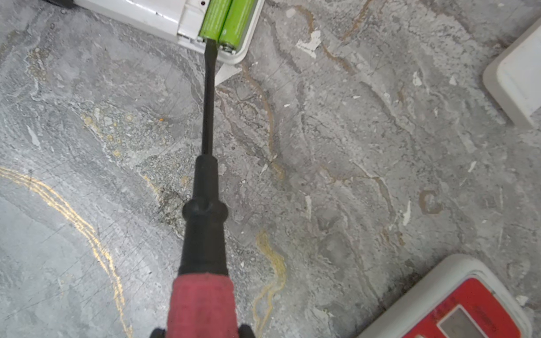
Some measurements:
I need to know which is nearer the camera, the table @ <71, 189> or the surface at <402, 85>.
The table @ <71, 189>.
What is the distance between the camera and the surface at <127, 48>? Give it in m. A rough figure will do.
0.15 m.
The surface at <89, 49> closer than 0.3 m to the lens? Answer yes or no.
Yes.
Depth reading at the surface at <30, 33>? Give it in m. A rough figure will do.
0.14 m.
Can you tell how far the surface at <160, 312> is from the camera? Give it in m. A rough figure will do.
0.16 m.
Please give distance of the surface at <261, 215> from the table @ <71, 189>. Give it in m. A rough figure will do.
0.11 m.
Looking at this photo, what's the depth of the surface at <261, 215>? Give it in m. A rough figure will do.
0.17 m.
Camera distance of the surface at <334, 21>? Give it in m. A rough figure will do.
0.17 m.
